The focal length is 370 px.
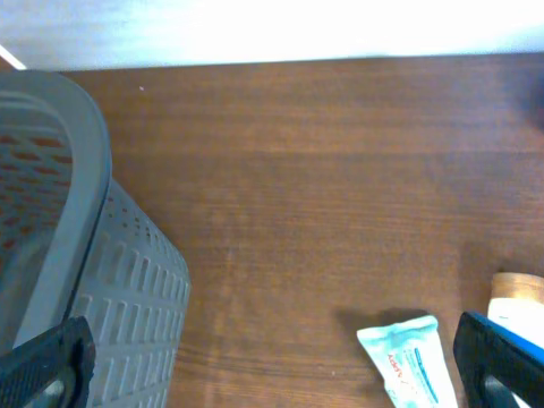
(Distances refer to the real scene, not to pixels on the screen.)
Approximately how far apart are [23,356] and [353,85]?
19.90 inches

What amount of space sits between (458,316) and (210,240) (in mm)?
296

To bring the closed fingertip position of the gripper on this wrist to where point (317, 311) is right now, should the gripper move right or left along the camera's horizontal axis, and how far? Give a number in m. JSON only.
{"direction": "right", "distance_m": 0.052}

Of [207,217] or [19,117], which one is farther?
[207,217]

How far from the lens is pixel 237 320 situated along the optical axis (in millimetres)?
424

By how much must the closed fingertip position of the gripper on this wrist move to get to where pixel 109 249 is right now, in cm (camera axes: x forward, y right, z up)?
(14.1, -10.4, 0.4)

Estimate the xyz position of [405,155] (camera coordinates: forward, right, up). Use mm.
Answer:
(463, 169, 61)

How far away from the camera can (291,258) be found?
439 mm

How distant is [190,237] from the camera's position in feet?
1.537

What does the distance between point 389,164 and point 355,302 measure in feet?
0.577

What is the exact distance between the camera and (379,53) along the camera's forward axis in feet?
1.697

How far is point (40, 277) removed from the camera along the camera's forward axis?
0.561 ft

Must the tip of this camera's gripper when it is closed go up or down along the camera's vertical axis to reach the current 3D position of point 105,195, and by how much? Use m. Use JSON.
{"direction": "up", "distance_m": 0.038}

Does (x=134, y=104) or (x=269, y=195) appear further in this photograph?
(x=134, y=104)

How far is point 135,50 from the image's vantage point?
55.0 centimetres

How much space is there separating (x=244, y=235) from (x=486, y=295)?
28.2 cm

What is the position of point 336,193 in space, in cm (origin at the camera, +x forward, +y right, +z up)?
(46.0, 8.0, 1.3)

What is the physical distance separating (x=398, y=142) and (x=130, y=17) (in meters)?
0.392

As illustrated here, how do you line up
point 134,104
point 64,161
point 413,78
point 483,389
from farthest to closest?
point 134,104 → point 413,78 → point 64,161 → point 483,389

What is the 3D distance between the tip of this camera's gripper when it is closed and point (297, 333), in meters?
0.333

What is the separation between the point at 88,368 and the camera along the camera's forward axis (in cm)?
9.4

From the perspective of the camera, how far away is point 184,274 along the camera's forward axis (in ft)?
1.354

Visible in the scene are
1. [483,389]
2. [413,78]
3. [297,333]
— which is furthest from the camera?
[413,78]

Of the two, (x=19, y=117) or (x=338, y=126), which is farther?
(x=338, y=126)

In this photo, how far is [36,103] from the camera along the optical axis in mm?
206

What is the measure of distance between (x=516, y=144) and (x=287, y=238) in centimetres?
30.5

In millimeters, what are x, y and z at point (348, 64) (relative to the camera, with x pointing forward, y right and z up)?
(523, 109, 200)
